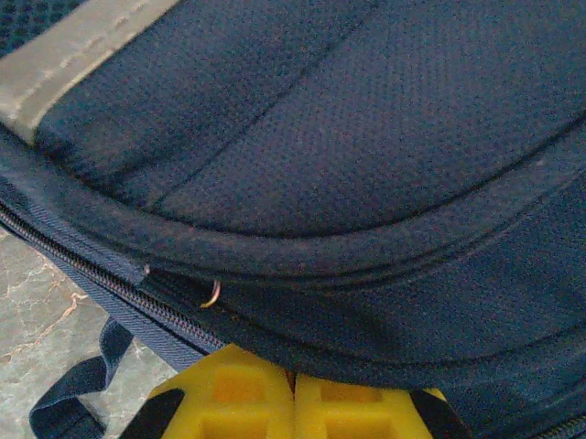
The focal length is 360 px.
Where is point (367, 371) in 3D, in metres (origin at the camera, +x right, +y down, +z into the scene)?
(0.013, 0.029, 0.068)

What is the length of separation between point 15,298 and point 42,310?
21 mm

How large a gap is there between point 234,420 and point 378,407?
2.4cm

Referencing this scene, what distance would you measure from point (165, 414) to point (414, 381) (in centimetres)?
4.3

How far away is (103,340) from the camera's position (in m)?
0.210

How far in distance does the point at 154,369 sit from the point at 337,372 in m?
0.184

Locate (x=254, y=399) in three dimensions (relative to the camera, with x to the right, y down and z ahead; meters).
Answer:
(-0.008, 0.033, 0.064)

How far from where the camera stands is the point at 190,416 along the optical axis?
2.21 inches

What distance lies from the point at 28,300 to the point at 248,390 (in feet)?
0.748

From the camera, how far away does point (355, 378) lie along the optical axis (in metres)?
0.069

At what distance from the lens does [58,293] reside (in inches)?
8.89

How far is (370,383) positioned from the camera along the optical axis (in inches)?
2.65

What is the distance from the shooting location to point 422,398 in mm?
61

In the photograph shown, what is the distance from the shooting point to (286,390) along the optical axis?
0.208ft

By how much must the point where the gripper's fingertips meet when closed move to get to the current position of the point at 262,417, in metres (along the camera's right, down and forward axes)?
(-0.006, -0.003, -0.036)

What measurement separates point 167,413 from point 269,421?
0.017 meters

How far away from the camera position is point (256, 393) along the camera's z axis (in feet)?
0.218

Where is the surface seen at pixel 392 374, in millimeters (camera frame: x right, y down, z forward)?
(18, 30, 67)

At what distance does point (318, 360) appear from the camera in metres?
0.074
